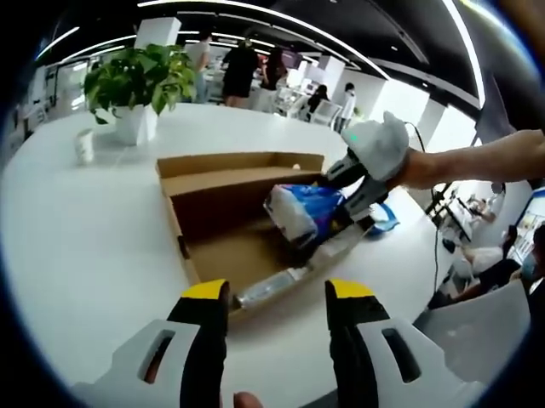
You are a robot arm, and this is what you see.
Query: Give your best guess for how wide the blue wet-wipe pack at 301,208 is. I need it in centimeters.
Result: Close to 10.2 cm.
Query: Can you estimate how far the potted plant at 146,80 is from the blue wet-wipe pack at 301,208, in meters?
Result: That's roughly 0.446 m.
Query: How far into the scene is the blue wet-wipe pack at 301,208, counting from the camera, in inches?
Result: The camera is 9.3 in from the blue wet-wipe pack at 301,208.
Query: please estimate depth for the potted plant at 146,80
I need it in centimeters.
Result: It's roughly 25.7 cm from the lens.
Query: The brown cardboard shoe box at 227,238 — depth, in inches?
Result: Close to 10.7 in.
